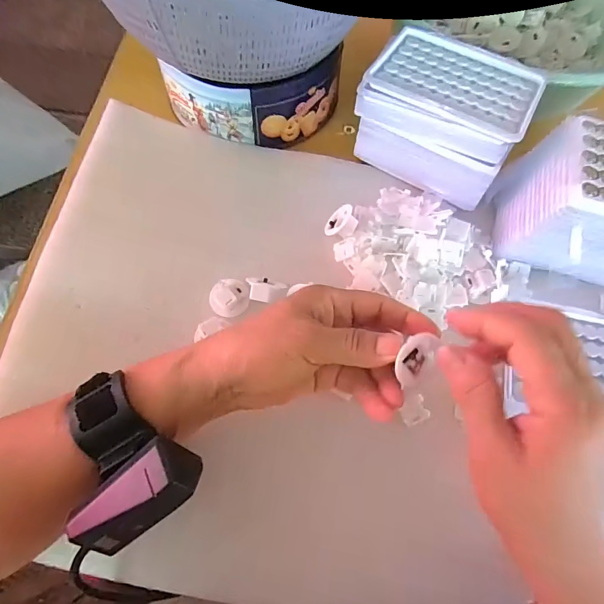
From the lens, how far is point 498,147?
0.314m

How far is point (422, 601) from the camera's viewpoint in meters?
0.267

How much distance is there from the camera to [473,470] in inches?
7.61

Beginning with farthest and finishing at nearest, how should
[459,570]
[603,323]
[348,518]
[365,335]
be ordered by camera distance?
[603,323] → [348,518] → [459,570] → [365,335]

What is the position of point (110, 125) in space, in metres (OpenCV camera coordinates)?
(-0.173, -0.159, 0.354)

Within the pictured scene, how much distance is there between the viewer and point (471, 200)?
36.0 cm

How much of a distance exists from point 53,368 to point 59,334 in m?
0.026

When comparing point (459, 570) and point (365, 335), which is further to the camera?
point (459, 570)

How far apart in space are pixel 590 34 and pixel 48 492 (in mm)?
667

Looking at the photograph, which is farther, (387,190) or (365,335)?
(387,190)

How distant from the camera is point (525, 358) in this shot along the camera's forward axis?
0.183 m

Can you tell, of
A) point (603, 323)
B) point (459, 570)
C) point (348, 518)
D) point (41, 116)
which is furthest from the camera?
point (41, 116)

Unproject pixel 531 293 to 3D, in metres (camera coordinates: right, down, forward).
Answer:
(0.201, -0.007, 0.344)

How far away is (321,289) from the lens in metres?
0.245

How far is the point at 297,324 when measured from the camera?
0.230 meters

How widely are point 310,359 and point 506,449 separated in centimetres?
10.5

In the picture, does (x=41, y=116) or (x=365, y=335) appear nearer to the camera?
(x=365, y=335)

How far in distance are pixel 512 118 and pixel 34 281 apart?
38.9 cm

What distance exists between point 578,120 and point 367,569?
1.203ft

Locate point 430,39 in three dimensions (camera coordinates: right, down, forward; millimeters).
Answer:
(114, -233, 349)

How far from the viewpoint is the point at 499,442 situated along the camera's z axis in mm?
184

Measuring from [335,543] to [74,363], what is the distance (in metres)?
0.239

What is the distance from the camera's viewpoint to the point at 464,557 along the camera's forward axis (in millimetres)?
269
